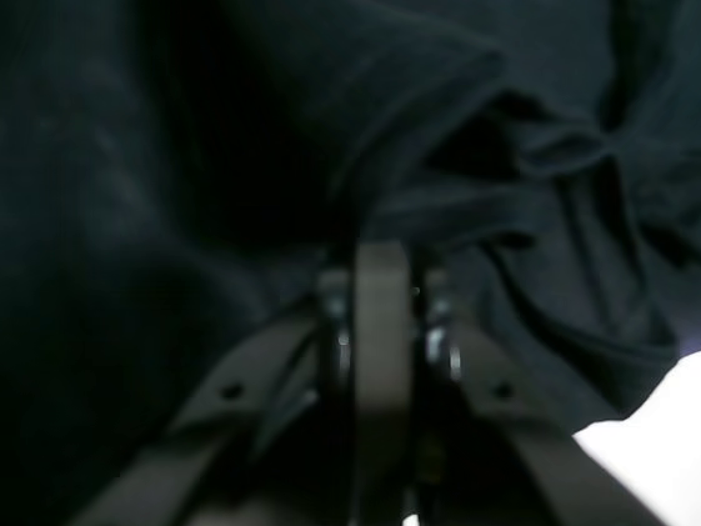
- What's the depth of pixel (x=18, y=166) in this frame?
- 14.3 cm
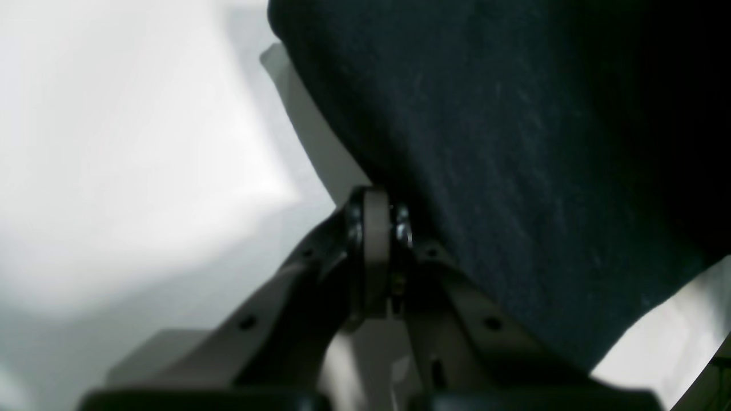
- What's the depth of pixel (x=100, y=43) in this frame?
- 10.1 cm
